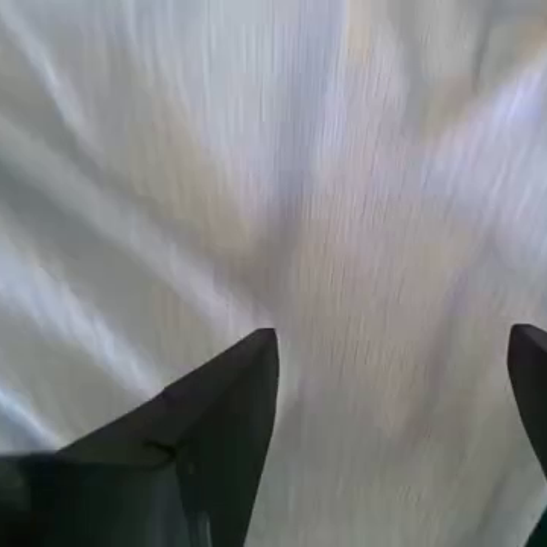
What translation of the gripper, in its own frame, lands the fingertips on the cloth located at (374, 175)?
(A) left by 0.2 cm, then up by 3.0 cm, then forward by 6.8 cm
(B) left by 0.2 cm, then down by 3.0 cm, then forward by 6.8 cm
A
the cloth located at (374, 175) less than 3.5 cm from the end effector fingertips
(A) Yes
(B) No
B
